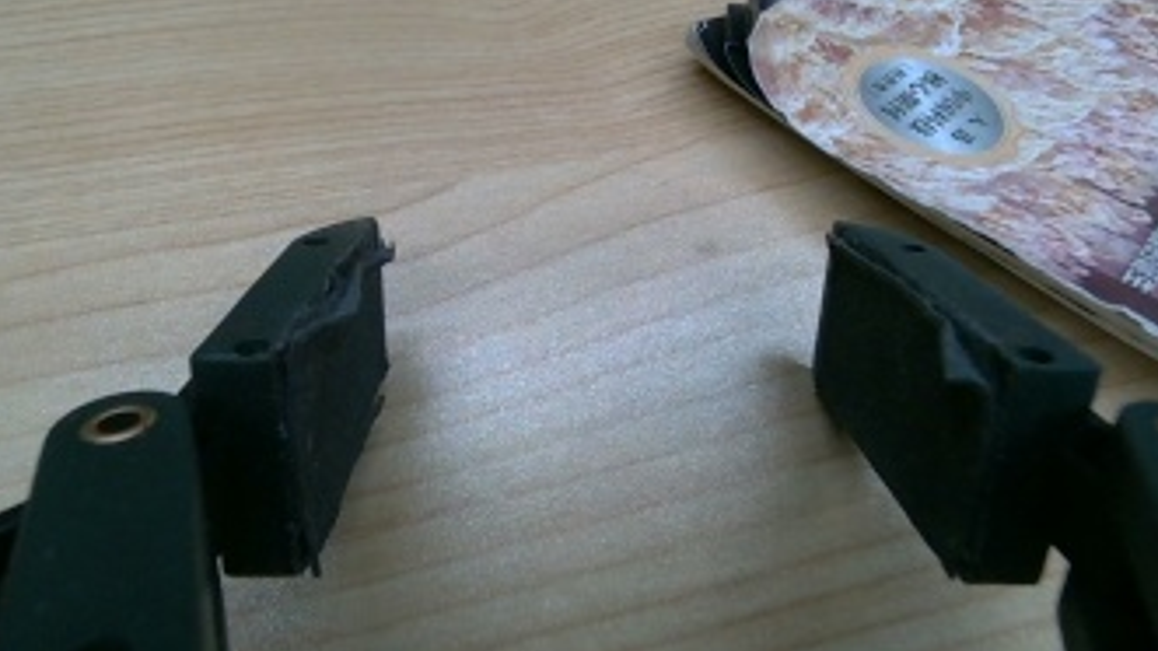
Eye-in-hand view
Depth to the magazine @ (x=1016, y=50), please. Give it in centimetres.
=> approx. 13.9cm
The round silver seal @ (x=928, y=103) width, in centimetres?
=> approx. 2.4cm
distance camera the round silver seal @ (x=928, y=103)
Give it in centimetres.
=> approx. 13.2cm
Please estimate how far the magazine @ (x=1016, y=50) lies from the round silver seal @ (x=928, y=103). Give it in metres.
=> approx. 0.024m
